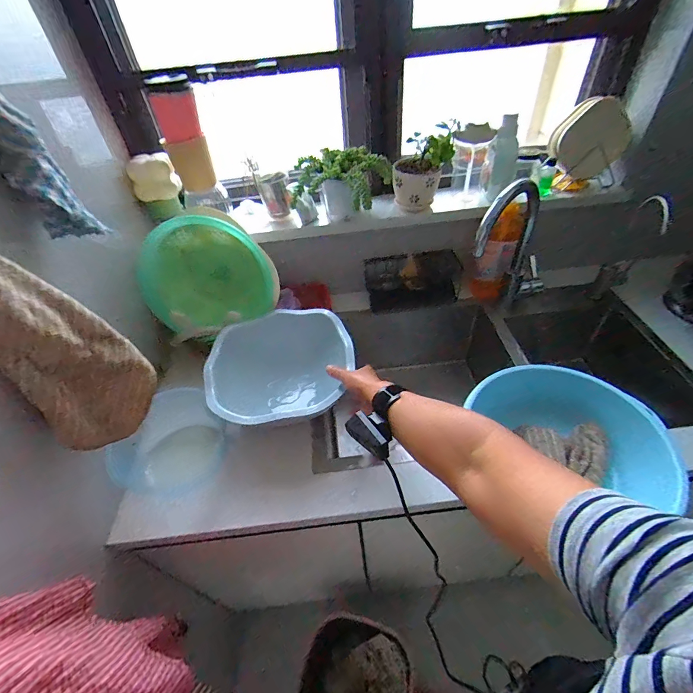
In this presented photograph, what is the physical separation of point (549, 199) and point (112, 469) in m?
1.10

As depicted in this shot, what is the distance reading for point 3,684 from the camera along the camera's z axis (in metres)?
0.30

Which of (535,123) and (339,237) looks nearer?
(339,237)

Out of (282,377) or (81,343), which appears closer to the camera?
(81,343)

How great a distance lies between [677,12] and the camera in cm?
62.6

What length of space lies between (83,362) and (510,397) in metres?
0.69

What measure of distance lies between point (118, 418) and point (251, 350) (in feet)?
0.87

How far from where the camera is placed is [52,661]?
354mm

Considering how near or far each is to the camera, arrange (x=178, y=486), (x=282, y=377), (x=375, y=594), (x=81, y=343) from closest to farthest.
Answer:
(x=81, y=343) < (x=178, y=486) < (x=282, y=377) < (x=375, y=594)

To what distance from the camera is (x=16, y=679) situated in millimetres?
314

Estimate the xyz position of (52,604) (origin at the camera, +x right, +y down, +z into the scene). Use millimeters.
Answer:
(-359, 315, 445)

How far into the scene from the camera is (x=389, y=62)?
70.0 cm

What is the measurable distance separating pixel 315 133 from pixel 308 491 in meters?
0.85

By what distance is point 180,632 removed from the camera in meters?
0.65

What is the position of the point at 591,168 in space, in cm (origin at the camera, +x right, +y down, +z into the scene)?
(55.7, -40.6, 83.0)

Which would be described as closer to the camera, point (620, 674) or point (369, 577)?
point (620, 674)

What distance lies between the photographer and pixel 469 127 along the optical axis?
2.415 ft

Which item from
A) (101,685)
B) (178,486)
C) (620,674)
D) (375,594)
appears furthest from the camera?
(375,594)

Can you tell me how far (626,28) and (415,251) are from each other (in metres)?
0.53

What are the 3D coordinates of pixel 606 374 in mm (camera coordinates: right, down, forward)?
(608, 65, 854)

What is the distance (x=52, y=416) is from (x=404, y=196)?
74.3 cm

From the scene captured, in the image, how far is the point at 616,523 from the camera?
0.23 m

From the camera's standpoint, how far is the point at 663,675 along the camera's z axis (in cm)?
16.9
